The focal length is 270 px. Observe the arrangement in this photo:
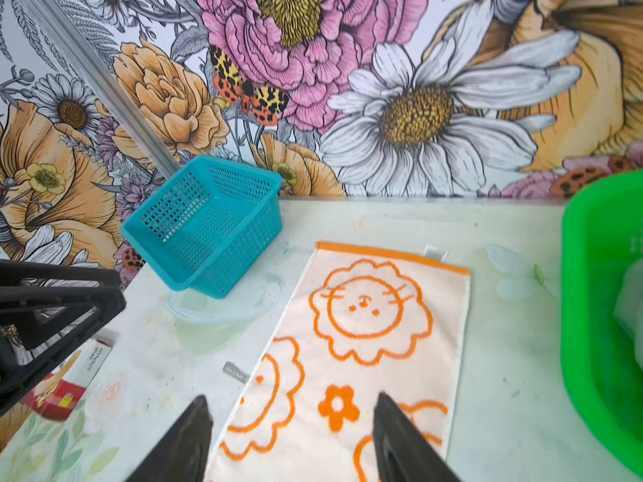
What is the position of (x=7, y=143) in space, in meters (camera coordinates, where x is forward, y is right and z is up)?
(0.449, -0.586, 0.172)

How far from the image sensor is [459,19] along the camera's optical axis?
1.097 ft

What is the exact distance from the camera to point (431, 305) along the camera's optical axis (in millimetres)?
375

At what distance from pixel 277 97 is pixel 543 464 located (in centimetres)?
55.5

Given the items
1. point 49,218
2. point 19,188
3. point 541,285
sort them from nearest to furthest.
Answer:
point 541,285 < point 19,188 < point 49,218

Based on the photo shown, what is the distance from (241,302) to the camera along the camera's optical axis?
47.3 cm

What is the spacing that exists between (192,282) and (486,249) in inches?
16.95

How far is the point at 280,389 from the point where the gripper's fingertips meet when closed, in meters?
0.304

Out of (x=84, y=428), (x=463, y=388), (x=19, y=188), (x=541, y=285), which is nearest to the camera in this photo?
(x=463, y=388)

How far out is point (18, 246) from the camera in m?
0.466

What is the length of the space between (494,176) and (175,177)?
62.9cm

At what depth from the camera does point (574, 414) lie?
275 mm

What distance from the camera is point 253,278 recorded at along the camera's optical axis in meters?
0.500

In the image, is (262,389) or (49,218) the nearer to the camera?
(262,389)

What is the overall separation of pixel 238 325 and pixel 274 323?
0.226 ft

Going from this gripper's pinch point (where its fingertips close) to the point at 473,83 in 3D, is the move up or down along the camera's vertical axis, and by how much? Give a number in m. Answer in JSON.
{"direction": "up", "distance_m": 0.239}

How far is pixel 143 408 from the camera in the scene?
1.305 ft

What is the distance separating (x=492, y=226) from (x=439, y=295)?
0.133 m

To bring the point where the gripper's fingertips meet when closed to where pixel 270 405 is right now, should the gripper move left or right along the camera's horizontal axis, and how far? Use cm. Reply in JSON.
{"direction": "left", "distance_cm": 5.9}

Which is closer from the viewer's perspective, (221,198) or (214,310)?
(214,310)

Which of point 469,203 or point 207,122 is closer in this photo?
point 469,203

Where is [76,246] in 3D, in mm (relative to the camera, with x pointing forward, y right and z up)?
(552, -556, -11)

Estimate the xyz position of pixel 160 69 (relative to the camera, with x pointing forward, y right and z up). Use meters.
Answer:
(0.521, -0.323, 0.319)

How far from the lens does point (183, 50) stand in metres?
0.474

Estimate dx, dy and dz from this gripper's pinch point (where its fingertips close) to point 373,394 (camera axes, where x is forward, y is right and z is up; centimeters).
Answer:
(23.6, 7.2, -11.9)

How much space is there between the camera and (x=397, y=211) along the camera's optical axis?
0.496 m

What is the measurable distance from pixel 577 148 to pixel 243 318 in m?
0.520
